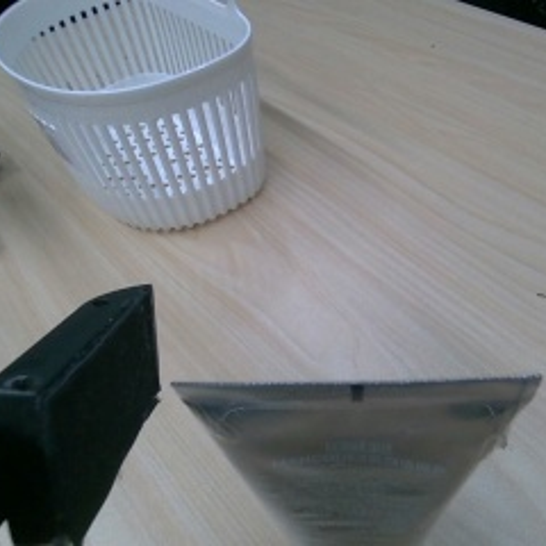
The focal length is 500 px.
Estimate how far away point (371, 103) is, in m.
0.383
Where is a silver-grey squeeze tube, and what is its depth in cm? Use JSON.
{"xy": [362, 467], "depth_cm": 9.7}
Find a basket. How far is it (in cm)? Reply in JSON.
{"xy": [135, 126], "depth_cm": 24.1}
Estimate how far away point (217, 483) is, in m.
0.213
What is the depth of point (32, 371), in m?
0.066
